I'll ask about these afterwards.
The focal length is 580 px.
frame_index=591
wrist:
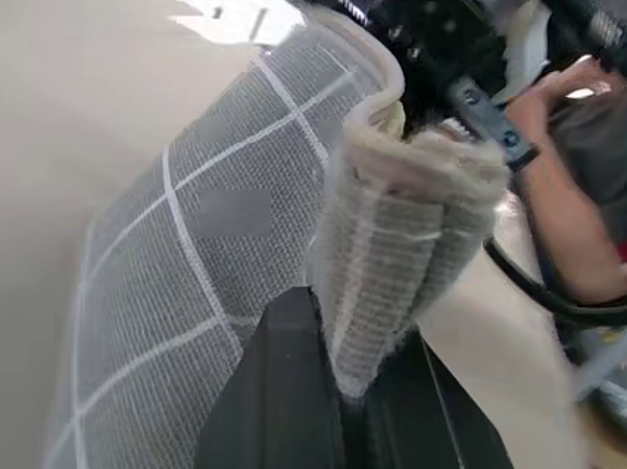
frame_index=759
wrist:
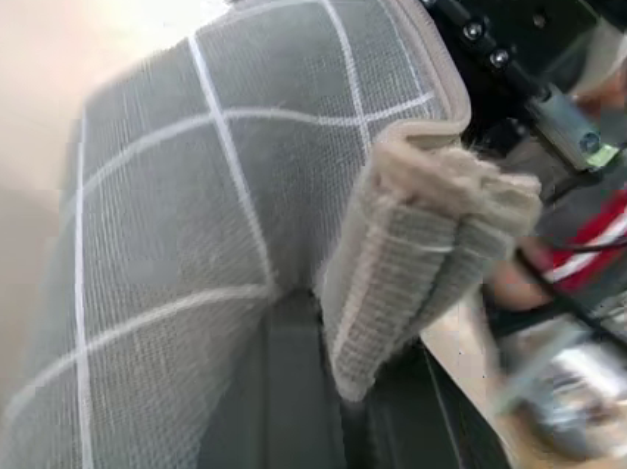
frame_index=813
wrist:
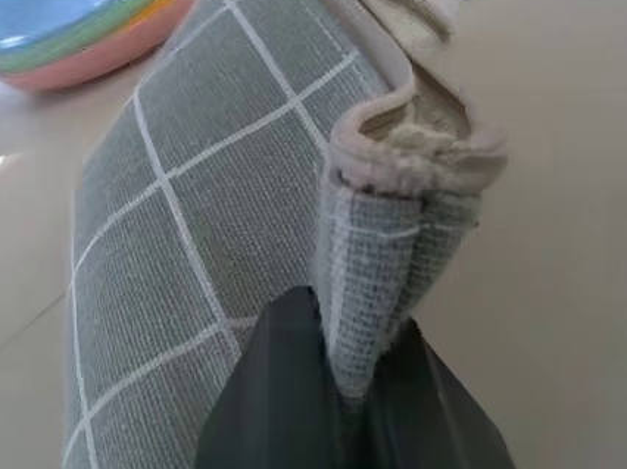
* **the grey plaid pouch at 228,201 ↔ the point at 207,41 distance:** 0.053 m
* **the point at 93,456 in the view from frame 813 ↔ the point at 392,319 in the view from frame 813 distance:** 0.065 m
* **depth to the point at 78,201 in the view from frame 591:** 0.248 m
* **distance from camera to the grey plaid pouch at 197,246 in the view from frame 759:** 0.101 m
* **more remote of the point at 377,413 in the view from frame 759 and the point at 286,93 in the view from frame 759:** the point at 286,93 in the view from frame 759
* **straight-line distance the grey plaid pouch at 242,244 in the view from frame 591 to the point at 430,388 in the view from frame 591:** 0.063 m
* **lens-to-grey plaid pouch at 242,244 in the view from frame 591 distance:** 0.119 m
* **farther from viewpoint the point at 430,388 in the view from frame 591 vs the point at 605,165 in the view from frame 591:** the point at 605,165 in the view from frame 591
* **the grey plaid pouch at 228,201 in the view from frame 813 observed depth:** 0.116 m
